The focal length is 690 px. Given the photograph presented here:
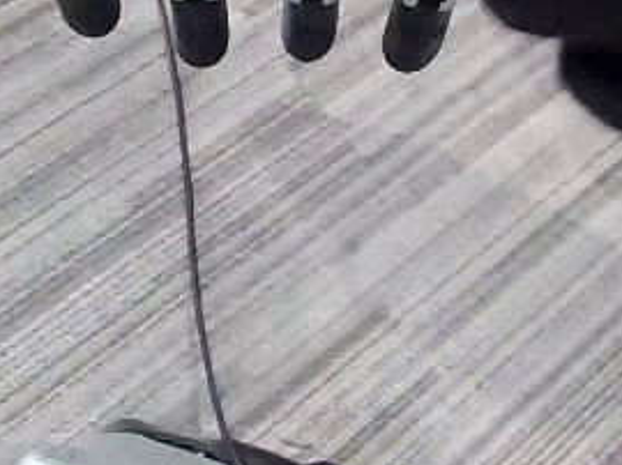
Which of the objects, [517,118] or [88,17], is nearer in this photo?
[88,17]

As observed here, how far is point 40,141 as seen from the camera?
1.937 feet

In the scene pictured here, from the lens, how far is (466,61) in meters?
0.660

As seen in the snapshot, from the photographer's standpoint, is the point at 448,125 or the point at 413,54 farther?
the point at 448,125

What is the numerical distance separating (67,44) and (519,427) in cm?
51.1

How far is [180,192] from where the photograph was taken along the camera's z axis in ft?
1.972

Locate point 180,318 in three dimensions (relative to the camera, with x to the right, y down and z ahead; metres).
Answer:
(-0.107, 0.068, 0.583)

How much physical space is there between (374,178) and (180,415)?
25.5 centimetres

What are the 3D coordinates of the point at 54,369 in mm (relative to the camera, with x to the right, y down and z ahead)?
(-200, 104, 562)

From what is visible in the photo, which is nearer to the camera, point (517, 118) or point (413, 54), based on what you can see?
point (413, 54)

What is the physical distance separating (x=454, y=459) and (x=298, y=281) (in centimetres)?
19.1

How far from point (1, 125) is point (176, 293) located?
0.206 m

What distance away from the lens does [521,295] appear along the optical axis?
2.050 ft

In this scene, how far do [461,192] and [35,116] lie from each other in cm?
38.2

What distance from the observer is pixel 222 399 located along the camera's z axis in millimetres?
577

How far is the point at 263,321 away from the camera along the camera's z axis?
0.591 meters

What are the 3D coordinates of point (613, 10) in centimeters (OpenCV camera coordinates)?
(3.2, -2.4, 7.1)

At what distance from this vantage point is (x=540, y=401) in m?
0.609

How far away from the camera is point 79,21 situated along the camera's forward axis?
0.555ft

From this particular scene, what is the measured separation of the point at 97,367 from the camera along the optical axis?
22.34 inches

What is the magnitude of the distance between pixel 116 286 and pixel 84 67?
0.195m
